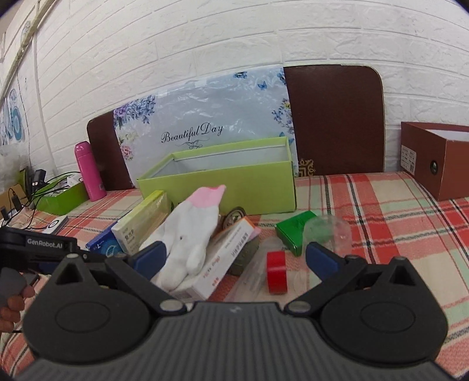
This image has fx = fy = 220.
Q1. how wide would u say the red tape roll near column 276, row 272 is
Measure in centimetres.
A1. around 1.9cm

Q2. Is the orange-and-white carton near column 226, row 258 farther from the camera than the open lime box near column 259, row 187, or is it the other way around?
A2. the open lime box

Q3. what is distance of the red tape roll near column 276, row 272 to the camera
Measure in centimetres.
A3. around 20.0cm

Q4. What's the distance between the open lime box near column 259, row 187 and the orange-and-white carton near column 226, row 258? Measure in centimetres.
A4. around 15.4cm

